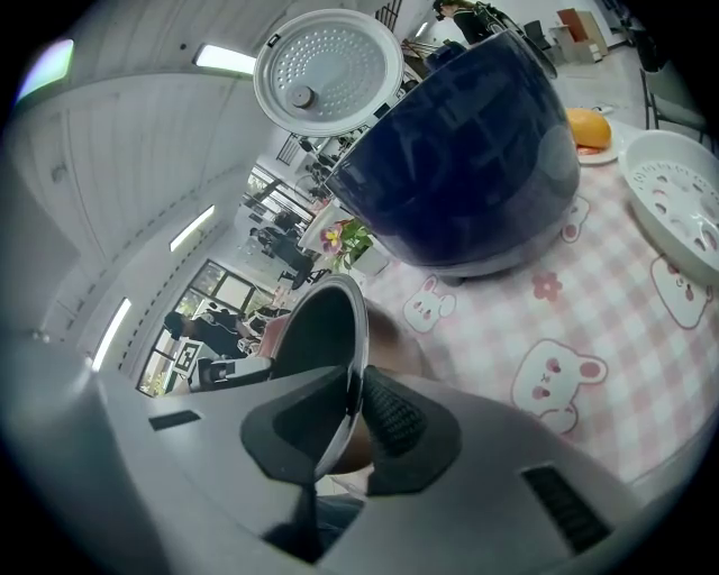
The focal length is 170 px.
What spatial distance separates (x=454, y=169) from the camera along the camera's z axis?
3.51 inches

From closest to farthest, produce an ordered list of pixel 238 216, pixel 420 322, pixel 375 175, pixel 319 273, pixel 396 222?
pixel 375 175
pixel 396 222
pixel 420 322
pixel 319 273
pixel 238 216

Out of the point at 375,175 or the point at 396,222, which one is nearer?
the point at 375,175

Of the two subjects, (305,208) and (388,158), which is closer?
(388,158)

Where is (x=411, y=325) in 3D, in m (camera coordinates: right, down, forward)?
(0.084, 0.066, 0.263)

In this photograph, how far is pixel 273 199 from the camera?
3899 mm

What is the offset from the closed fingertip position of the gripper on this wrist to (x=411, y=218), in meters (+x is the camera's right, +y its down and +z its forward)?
(0.051, -0.109, 0.028)

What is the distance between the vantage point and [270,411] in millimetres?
54

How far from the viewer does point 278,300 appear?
4010mm

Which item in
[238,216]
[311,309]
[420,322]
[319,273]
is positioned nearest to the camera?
[311,309]

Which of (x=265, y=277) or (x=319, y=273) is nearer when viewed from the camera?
(x=319, y=273)

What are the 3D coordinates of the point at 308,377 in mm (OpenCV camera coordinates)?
(-29, 52, 86)

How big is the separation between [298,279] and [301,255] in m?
0.44

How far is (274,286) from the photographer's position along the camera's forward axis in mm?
4298

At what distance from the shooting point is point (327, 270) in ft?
10.23

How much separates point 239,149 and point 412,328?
428.0cm

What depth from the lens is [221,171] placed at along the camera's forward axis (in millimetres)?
2418

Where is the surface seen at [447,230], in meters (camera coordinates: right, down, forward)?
(0.074, -0.045, 0.130)

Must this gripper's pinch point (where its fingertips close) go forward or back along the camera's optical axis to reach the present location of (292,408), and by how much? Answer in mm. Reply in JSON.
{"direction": "back", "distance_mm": 46}

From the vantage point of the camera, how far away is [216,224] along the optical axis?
355.2 cm

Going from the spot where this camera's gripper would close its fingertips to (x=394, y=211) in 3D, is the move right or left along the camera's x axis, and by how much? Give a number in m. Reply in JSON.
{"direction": "right", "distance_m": 0.037}

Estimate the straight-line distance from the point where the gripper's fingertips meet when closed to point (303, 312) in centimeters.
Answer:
9.8

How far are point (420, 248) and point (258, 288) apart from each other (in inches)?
193.51

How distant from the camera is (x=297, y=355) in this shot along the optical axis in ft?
0.62

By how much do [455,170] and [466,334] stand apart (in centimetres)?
18.4

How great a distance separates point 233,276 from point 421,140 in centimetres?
502.4

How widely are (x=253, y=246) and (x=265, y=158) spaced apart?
228.8 cm
